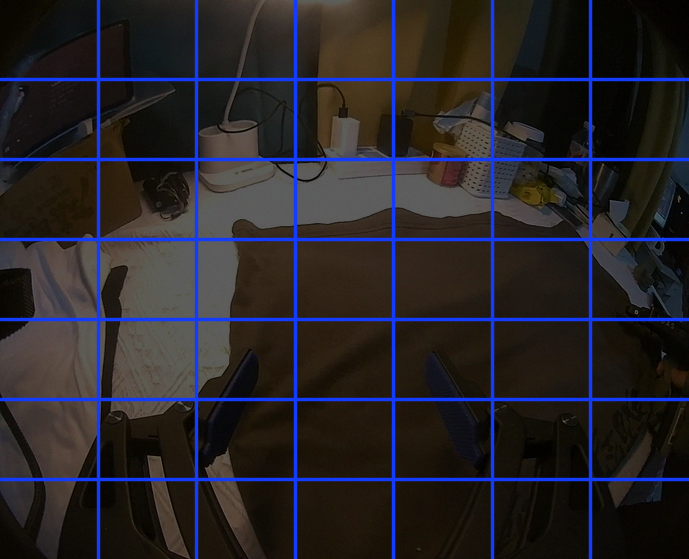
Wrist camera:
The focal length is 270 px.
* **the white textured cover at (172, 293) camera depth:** 0.189 m
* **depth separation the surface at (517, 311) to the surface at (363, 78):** 0.105 m
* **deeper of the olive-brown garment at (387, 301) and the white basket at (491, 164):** the white basket
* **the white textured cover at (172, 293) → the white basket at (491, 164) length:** 0.446 m
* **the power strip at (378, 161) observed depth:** 0.363 m
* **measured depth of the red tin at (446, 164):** 0.360 m
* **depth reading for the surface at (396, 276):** 0.210 m
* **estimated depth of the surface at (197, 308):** 0.184 m
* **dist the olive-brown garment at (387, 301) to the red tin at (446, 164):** 0.292 m
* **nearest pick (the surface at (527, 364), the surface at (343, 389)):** the surface at (343, 389)
